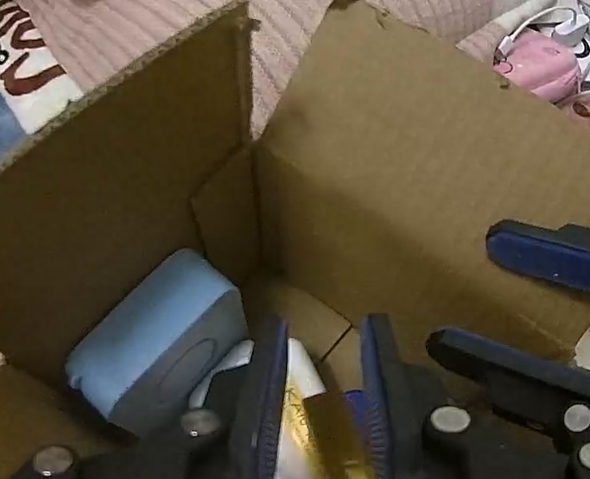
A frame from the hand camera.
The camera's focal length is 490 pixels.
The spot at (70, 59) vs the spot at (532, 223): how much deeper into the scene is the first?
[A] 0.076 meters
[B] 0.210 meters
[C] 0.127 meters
B

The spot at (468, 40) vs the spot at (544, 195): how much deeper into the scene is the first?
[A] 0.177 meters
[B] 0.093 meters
A

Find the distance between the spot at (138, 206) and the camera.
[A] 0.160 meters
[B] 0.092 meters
A

